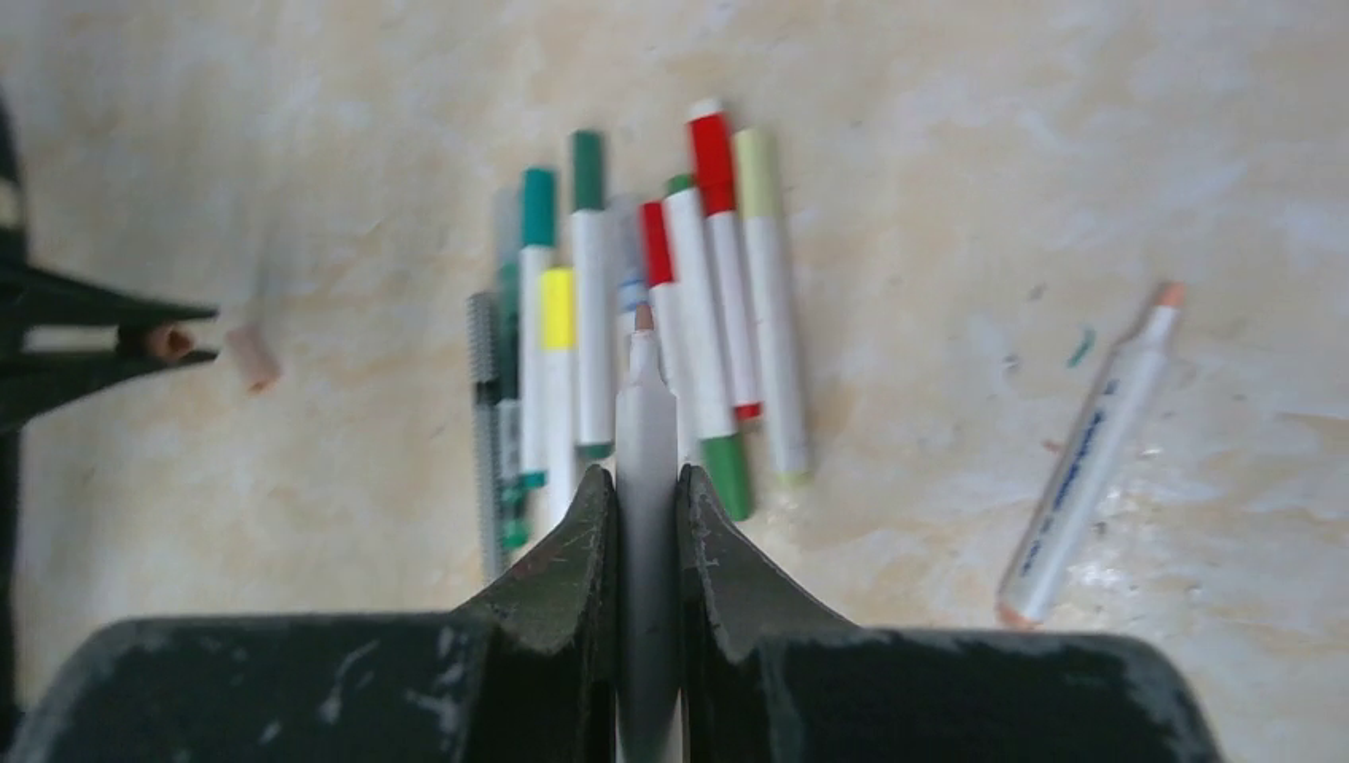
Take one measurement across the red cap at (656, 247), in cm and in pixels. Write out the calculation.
True span ~ 3.0 cm
Opposite edges: (652, 202), (661, 284)
Apparent span = sqrt((661 - 652)**2 + (284 - 202)**2) = 82 px
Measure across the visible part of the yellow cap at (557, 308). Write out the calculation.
True span ~ 3.1 cm
Opposite edges: (556, 267), (559, 348)
Apparent span = sqrt((559 - 556)**2 + (348 - 267)**2) = 81 px
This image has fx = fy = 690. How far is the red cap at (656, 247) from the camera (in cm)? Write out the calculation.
Depth = focal length * true span / apparent span = 690 * 3.0 / 82 = 25.2 cm
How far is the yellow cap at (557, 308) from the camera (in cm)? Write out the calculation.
Depth = focal length * true span / apparent span = 690 * 3.1 / 81 = 26.4 cm
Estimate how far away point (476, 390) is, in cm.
27.6
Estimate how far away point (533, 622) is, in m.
0.073
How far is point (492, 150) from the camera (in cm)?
27.9
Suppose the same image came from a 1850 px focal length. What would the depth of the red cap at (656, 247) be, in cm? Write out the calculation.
Depth = focal length * true span / apparent span = 1850 * 3.0 / 82 = 67.7 cm
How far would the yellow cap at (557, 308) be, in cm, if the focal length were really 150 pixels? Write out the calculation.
Depth = focal length * true span / apparent span = 150 * 3.1 / 81 = 5.7 cm
